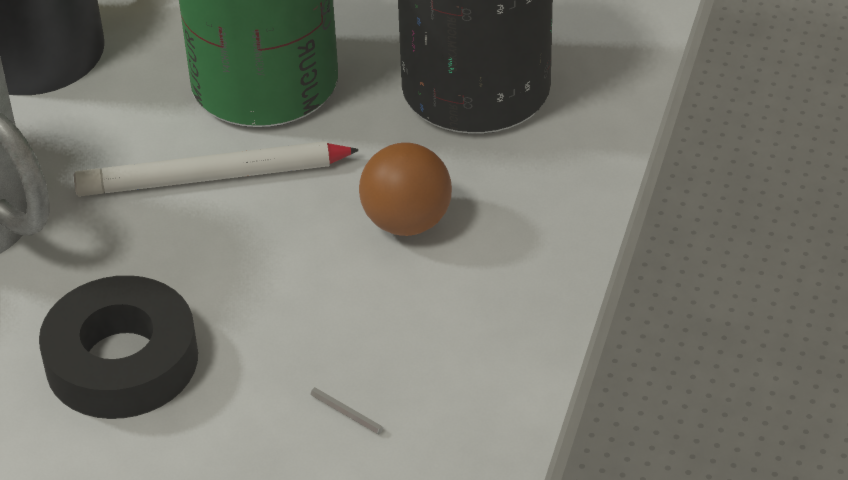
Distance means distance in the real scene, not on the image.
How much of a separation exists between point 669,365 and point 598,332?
0.837 metres

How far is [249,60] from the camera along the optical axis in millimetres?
989

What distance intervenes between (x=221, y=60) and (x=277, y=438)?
0.667 feet

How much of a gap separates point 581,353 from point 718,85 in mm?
1123

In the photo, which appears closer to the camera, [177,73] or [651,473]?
[177,73]

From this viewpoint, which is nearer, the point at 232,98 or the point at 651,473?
the point at 232,98

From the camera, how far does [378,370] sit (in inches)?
35.91

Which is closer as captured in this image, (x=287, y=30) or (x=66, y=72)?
(x=287, y=30)

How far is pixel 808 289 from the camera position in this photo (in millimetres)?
1810

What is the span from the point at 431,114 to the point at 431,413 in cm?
18.0

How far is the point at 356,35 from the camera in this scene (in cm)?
107.2

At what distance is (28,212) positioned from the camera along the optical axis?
92.2 centimetres

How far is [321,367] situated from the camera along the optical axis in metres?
0.914

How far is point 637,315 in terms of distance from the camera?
179.4 cm

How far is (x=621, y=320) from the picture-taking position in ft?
5.874

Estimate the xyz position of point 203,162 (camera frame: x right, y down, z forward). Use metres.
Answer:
(-0.105, -0.037, 0.991)

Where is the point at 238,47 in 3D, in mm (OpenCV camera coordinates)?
(-87, -91, 984)
